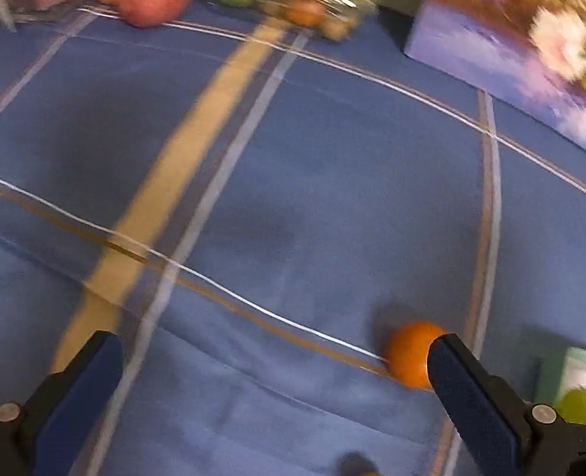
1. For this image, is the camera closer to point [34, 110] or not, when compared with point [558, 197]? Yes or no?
yes
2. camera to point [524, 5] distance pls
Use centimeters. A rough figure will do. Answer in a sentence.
As far as I can tell, point [524, 5] is 24 centimeters from the camera.
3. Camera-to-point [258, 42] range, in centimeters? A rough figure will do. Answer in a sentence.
From where the picture was taken, point [258, 42] is about 30 centimeters away.
